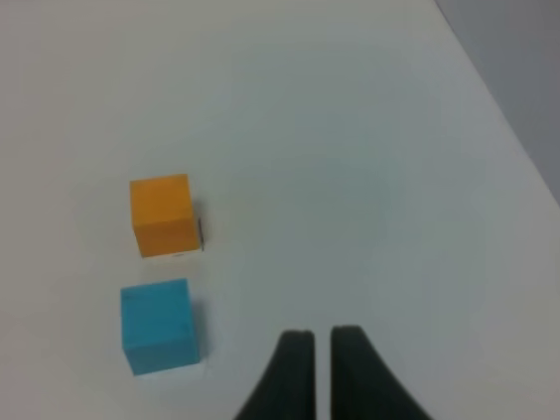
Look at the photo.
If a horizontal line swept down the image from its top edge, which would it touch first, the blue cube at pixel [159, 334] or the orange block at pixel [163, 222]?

The orange block

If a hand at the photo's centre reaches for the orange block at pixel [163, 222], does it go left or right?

Left

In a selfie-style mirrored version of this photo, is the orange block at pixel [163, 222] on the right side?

Yes

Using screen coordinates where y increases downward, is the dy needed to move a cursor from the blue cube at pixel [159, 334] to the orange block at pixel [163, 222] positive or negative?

Negative

